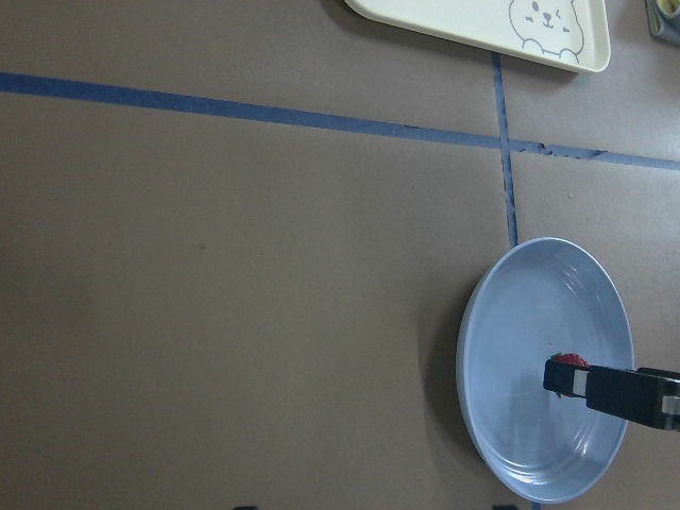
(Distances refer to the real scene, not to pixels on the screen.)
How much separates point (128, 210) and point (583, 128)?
0.409 m

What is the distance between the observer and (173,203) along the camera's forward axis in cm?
27.3

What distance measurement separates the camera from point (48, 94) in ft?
0.812

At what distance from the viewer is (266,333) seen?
0.957 feet

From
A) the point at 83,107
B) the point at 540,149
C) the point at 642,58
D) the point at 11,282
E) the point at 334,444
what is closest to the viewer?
the point at 11,282

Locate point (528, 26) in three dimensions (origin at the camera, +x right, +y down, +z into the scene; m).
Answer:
(0.166, -0.205, 0.435)

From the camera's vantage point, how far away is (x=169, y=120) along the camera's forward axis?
0.276 m

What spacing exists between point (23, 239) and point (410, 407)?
250 millimetres

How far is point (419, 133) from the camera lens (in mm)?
365

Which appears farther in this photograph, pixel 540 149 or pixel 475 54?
pixel 540 149

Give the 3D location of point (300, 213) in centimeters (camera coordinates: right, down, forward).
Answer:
(-2.5, -2.8, 31.0)

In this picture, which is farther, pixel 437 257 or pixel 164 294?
pixel 437 257

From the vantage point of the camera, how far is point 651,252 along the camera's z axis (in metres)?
0.500

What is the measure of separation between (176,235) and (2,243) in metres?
0.080

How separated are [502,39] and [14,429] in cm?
43.2

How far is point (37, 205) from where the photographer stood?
24.1 centimetres

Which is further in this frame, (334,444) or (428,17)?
(428,17)

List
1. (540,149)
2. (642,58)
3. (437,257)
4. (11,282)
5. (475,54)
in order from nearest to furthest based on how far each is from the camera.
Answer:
(11,282), (437,257), (475,54), (540,149), (642,58)

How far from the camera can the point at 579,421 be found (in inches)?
16.07

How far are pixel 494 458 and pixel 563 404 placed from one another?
3.63 inches

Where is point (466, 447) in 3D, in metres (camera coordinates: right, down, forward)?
(0.092, 0.138, 0.358)

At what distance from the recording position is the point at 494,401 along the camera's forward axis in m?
0.369

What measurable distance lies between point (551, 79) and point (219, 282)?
356mm
